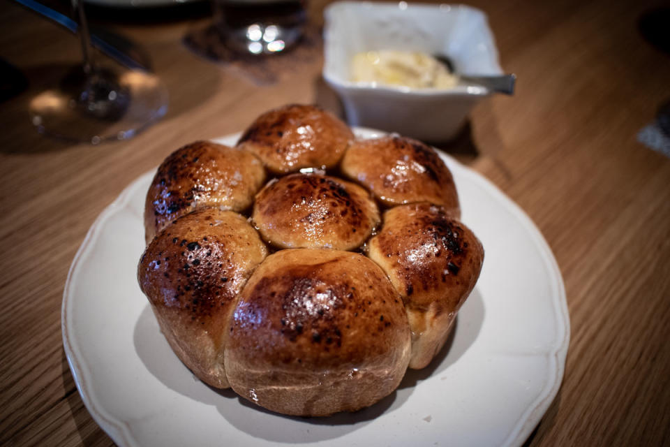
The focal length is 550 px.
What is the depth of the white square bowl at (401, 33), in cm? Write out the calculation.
Opposite edges: (322, 71), (503, 71)
True size: about 11.0 cm
Apparent size = 503 - 322 = 181 px
Depth = focal length * true size / apparent size = 550 * 11.0 / 181 = 33.4 cm
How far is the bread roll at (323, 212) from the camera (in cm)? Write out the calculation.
Opposite edges: (251, 213), (380, 217)
True size: about 4.9 cm
Apparent size = sqrt((380 - 251)^2 + (217 - 213)^2) = 129 px
Depth = focal length * true size / apparent size = 550 * 4.9 / 129 = 20.9 cm
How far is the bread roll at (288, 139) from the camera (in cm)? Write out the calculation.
Opposite edges: (238, 140), (354, 140)
True size: about 5.0 cm
Apparent size = 354 - 238 = 116 px
Depth = focal length * true size / apparent size = 550 * 5.0 / 116 = 23.7 cm
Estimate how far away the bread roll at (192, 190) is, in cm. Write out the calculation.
Opposite edges: (143, 215), (266, 172)
True size: about 5.2 cm
Apparent size = sqrt((266 - 143)^2 + (215 - 172)^2) = 130 px
Depth = focal length * true size / apparent size = 550 * 5.2 / 130 = 22.0 cm
